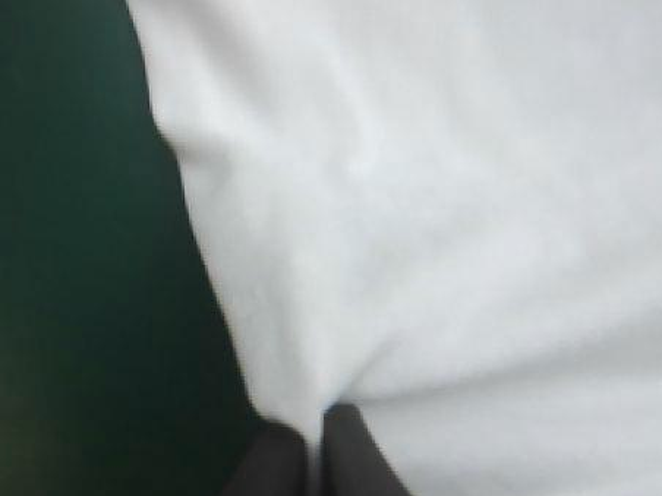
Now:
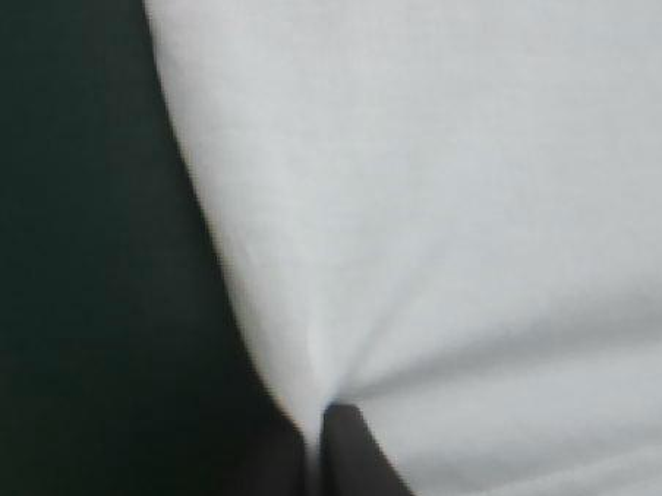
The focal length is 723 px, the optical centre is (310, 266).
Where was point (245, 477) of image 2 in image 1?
on the gripper
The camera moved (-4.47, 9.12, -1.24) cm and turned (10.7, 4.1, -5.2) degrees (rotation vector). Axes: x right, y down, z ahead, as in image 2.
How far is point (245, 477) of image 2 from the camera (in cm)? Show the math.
In image 1: it moves with the camera, so can't triangulate
Depth ~ 9.2 cm
